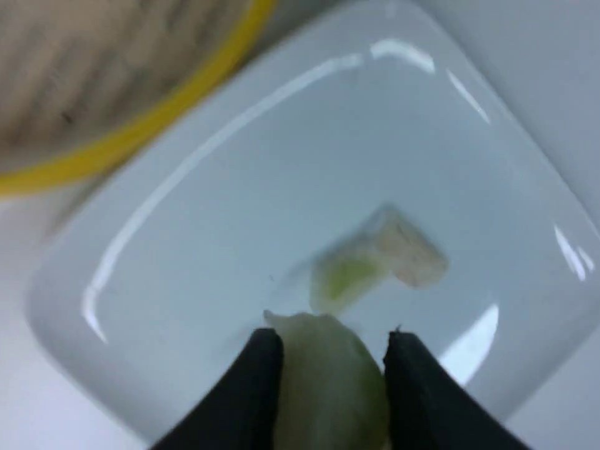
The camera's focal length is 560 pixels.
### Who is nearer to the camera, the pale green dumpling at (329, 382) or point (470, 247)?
pale green dumpling at (329, 382)

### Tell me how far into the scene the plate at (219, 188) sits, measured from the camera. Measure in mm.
263

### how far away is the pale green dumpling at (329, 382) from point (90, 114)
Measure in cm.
17.0

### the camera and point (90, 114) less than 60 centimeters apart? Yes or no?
Yes

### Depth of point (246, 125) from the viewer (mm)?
264

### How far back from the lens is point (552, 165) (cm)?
31.0

